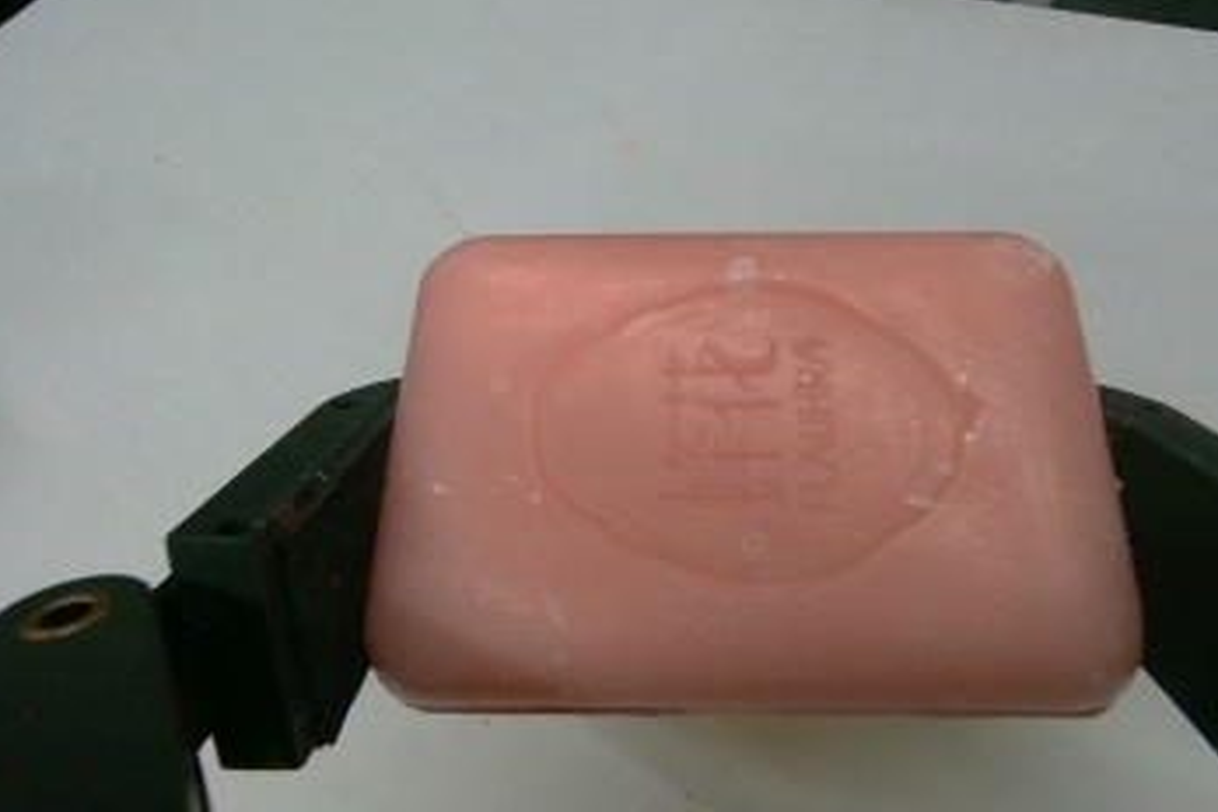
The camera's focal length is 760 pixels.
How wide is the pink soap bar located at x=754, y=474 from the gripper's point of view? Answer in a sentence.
The physical width of the pink soap bar located at x=754, y=474 comes out to 49 millimetres.
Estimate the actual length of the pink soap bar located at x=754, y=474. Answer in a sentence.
From one end to the other, the pink soap bar located at x=754, y=474 is roughly 74 millimetres.
